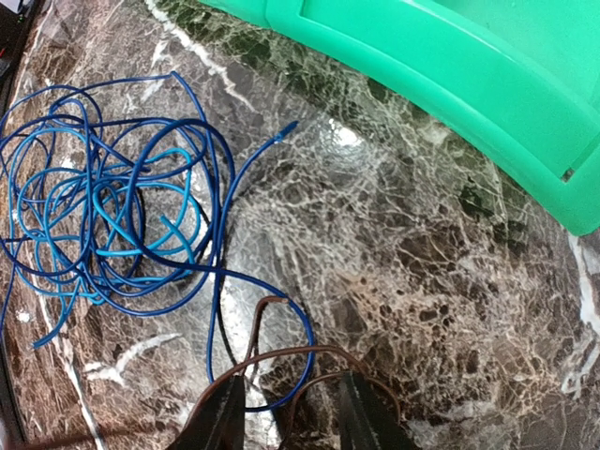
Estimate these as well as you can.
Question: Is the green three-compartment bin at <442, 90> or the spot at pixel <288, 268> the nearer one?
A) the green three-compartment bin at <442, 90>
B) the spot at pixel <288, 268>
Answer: A

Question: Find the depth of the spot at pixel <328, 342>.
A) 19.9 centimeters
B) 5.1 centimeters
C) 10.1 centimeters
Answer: C

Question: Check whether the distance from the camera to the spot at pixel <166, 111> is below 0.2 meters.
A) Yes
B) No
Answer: A

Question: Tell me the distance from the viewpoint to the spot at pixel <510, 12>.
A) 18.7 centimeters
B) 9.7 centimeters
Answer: B

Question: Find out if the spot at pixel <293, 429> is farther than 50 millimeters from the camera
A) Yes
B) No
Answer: A

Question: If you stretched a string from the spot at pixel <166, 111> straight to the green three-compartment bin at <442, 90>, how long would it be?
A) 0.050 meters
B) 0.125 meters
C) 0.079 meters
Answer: B

